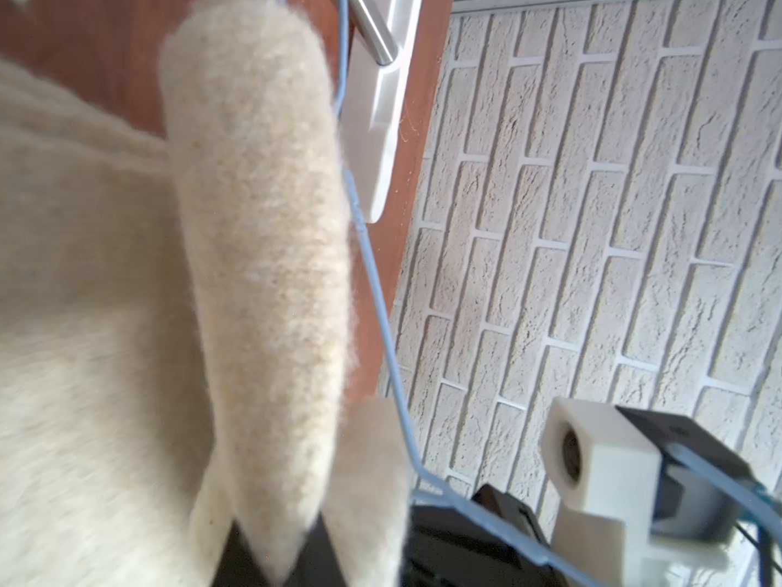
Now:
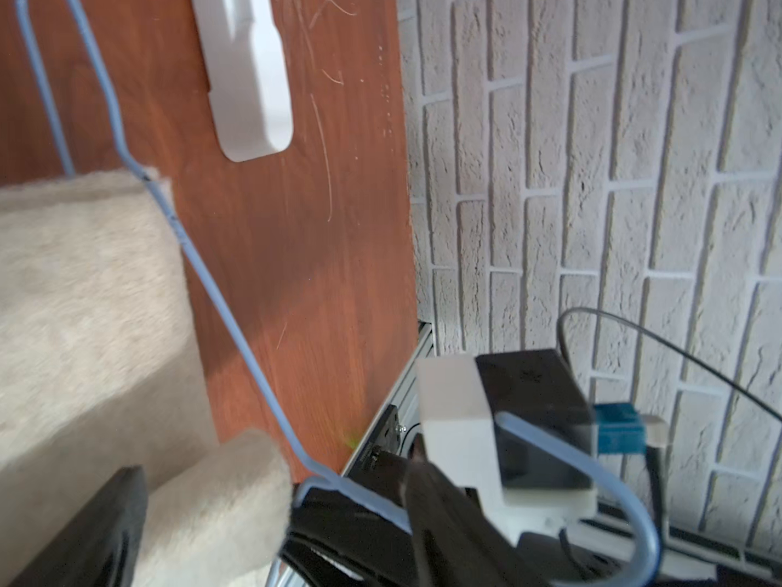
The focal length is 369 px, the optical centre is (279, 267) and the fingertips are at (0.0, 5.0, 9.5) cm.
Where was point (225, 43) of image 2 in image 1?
[364, 129]
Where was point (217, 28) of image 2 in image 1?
[362, 116]
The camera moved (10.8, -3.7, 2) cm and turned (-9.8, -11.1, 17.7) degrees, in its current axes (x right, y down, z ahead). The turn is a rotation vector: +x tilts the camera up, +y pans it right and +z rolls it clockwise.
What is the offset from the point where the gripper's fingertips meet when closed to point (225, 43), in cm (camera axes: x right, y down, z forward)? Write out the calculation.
Same point in image 1: (364, 129)
Lens distortion: small
Without the rotation = (364, 129) rotated by (9.8, 11.1, -17.7) degrees = (389, 6)
Shift in x = 389 − 225 = 164 px
Pixels from centre = 389 − 279 = 110 px
Depth = (focal length × move right − pixels from centre × move ahead) / shift = (369 × 10.8 − 110 × 2) / 164 = (3985.2 − 220) / 164 = 3765.2 / 164 = 23.0 cm
Right of the camera ≈ -3.4 cm
Down from the camera ≈ -13.1 cm
Offset = (right, down, depth) − fingertips = (-3.4, -13.1, 23.0) − (0.0, 5.0, 9.5) = (-3.4, -18.1, 13.5) cm
Would the fingertips close on that exact spot? no
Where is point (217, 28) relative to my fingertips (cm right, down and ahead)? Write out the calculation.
Same point in image 1: (362, 116)
Lens distortion: small
Without the rotation = (362, 116) rotated by (9.8, 11.1, -17.7) degrees = (383, -8)
Shift in x = 383 − 217 = 166 px
Pixels from centre = 383 − 279 = 104 px
Depth = (focal length × move right − pixels from centre × move ahead) / shift = (369 × 10.8 − 104 × 2) / 166 = (3985.2 − 208) / 166 = 3777.2 / 166 = 22.8 cm
Right of the camera ≈ -3.8 cm
Down from the camera ≈ -13.9 cm
Offset = (right, down, depth) − fingertips = (-3.8, -13.9, 22.8) − (0.0, 5.0, 9.5) = (-3.8, -18.9, 13.3) cm
Would the fingertips close on that exact spot? no
